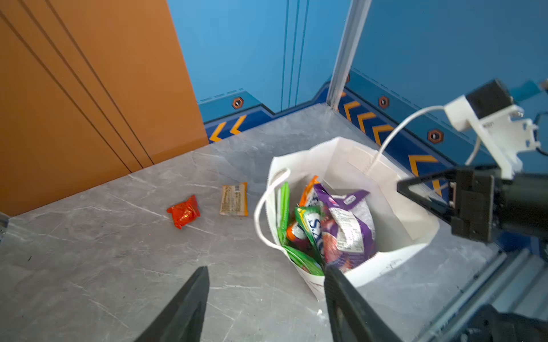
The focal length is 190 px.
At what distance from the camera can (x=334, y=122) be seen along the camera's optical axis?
799 millimetres

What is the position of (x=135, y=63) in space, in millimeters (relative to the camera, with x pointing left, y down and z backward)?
(324, -238, -472)

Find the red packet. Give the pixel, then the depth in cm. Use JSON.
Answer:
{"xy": [183, 211], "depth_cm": 51.9}

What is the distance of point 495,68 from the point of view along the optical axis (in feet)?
1.443

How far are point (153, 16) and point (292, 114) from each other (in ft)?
1.800

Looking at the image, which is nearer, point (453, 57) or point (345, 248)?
point (345, 248)

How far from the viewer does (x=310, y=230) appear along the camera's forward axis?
30.9cm

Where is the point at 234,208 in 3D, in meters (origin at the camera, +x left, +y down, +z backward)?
(0.093, 0.108, -0.547)

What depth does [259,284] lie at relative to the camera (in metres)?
0.443

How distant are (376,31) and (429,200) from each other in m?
0.629

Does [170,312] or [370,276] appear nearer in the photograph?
[170,312]

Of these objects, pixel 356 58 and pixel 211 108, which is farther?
pixel 356 58

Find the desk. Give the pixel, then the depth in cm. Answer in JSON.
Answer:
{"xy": [89, 267], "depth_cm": 46.4}

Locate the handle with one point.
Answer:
[258, 216]

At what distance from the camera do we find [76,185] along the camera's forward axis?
59.0cm

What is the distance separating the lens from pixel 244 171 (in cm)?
63.9

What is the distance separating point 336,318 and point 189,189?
0.580 m

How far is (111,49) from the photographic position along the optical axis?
433 mm

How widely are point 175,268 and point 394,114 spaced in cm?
81.6

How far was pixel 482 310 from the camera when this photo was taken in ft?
1.328
